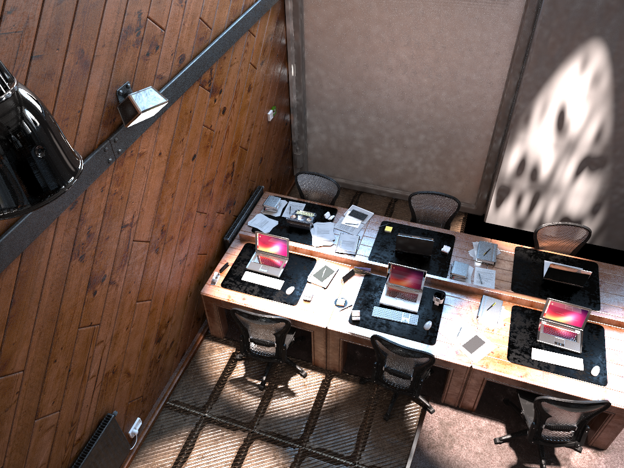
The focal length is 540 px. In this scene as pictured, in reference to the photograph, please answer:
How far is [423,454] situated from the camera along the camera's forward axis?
16.5ft

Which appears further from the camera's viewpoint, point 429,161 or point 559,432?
point 429,161

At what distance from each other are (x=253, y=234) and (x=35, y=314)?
9.27 ft

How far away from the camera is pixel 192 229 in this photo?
5.34 m

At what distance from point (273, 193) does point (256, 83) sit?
135 cm

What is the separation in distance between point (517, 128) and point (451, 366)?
2.87 metres

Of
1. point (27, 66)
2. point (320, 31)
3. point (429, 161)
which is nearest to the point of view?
point (27, 66)

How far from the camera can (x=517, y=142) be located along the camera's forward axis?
245 inches

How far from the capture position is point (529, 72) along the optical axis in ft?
18.5

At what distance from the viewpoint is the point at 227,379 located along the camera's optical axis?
5657mm

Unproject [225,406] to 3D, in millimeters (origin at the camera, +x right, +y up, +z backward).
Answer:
(-873, -1738, -5436)

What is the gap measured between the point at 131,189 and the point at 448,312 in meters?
3.17

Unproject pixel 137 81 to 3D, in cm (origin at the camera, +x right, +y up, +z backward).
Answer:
(-129, 113, -398)

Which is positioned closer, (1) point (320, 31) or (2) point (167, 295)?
(2) point (167, 295)

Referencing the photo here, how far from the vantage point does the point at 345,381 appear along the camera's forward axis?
562 cm

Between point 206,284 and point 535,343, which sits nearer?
point 535,343

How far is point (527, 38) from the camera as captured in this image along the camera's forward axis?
5.69m

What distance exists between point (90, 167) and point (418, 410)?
3791mm

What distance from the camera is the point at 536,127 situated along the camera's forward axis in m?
6.03

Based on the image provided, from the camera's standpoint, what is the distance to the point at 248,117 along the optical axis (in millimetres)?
6036

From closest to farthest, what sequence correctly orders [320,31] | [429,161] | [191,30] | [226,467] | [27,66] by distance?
[27,66] → [191,30] → [226,467] → [320,31] → [429,161]

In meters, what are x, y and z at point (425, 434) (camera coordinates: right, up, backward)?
(1.09, -1.92, -5.18)

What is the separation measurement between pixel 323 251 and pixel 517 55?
298 centimetres
